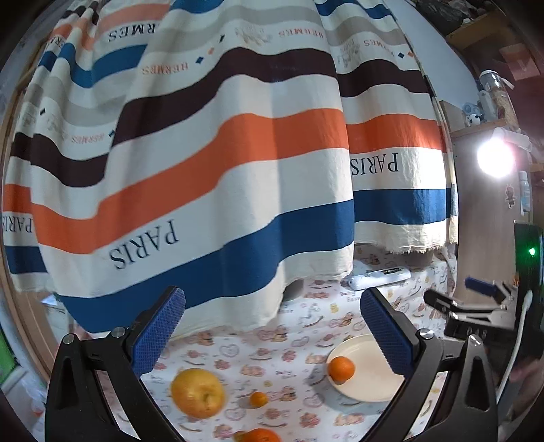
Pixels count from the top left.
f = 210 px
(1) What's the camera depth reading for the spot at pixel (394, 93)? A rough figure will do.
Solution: 28cm.
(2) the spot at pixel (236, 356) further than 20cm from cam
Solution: Yes.
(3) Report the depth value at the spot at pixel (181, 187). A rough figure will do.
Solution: 27cm.
